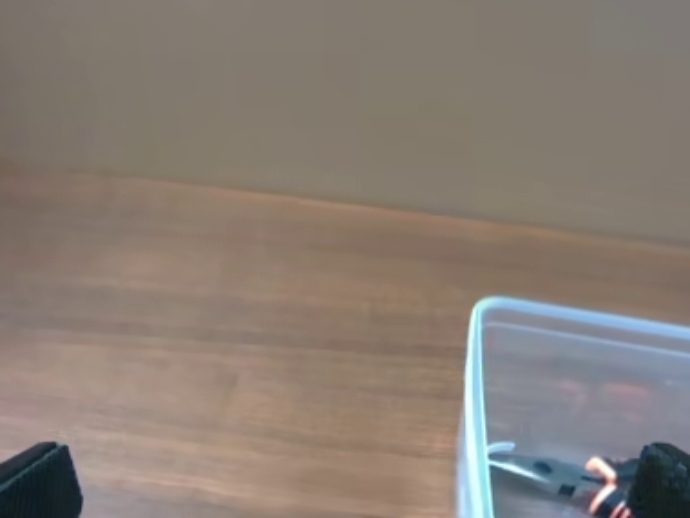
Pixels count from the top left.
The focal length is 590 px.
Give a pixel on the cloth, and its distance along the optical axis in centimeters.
I don't see any cloth in this image.

Where in the image do you see the pliers, and how far from the camera (in centimeters)?
(587, 477), 35.0 centimetres

Find the depth of the plain wall seen at (377, 62). (in centimeters) Tell me briefly.
57.3 centimetres from the camera.

